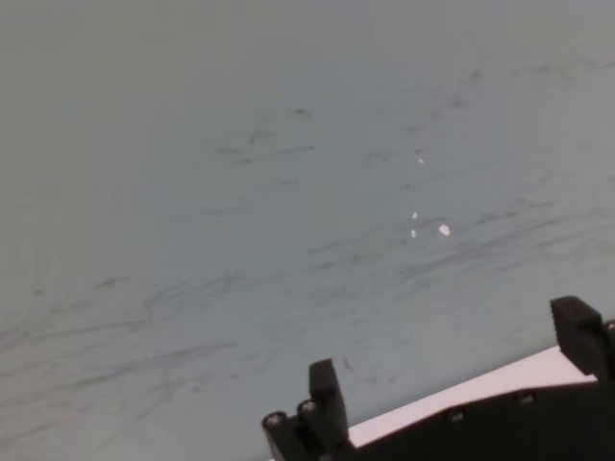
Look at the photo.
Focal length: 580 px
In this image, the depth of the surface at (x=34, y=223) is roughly 38.0 cm.
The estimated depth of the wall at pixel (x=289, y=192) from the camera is 42.1 cm.
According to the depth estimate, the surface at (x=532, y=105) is 46.4 cm from the camera.
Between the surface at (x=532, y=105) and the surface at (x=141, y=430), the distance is 38.6 cm.
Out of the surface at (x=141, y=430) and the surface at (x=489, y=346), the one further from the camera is the surface at (x=489, y=346).
